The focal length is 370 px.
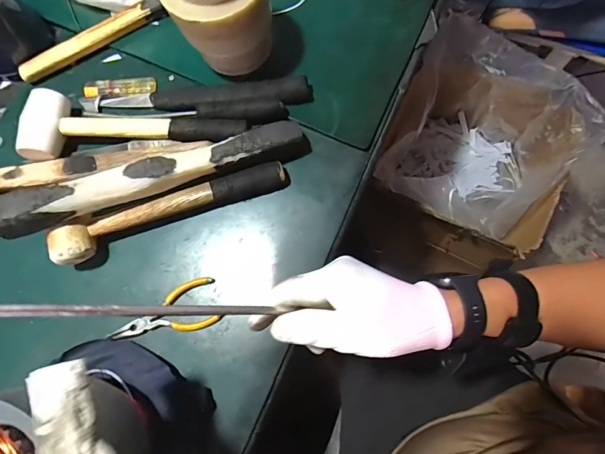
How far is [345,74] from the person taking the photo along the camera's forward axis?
1.547ft

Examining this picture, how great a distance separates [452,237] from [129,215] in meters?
0.64

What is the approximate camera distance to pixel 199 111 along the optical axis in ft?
1.46

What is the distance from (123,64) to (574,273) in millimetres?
574

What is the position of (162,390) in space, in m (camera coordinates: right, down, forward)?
(-0.139, 0.164, 0.378)

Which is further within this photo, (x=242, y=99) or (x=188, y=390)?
(x=242, y=99)

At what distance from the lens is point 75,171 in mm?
446

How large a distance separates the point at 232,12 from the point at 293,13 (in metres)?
0.15

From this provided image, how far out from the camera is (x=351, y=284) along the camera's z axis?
0.28 metres

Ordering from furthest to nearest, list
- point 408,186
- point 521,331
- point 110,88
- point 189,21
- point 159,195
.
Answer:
point 408,186, point 110,88, point 159,195, point 189,21, point 521,331

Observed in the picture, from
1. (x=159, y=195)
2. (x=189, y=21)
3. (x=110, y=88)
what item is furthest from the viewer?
(x=110, y=88)

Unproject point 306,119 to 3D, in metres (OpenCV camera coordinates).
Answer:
(0.006, -0.131, 0.452)

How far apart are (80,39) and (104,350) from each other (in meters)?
0.40

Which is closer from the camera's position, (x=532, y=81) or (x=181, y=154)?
(x=181, y=154)

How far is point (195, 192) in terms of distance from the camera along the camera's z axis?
41.8 cm

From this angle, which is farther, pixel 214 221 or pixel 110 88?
pixel 110 88

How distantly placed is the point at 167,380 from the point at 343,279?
22.9 centimetres

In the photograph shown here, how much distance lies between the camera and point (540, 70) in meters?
0.74

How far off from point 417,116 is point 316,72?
17.62 inches

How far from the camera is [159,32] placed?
0.51 m

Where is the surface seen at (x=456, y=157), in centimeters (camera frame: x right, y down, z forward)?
(40.1, -18.1, 94.7)

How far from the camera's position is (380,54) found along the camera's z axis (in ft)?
1.55

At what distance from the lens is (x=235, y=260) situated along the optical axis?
0.42m
